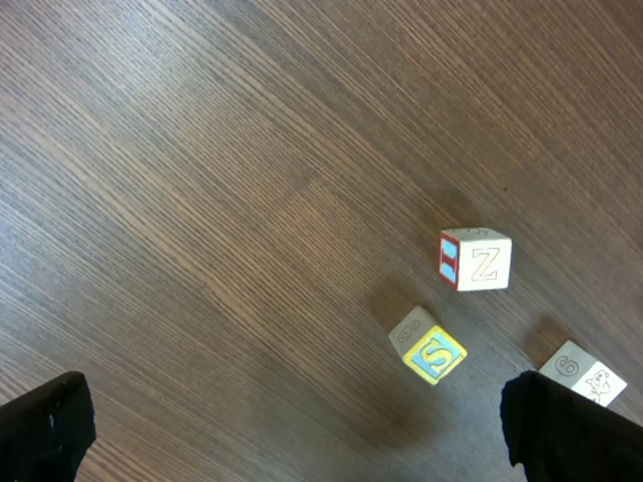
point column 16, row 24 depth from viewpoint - 218 mm.
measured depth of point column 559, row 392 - 82 mm.
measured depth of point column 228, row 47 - 233 mm.
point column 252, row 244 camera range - 260 mm.
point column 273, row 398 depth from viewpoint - 285 mm.
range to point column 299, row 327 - 276 mm.
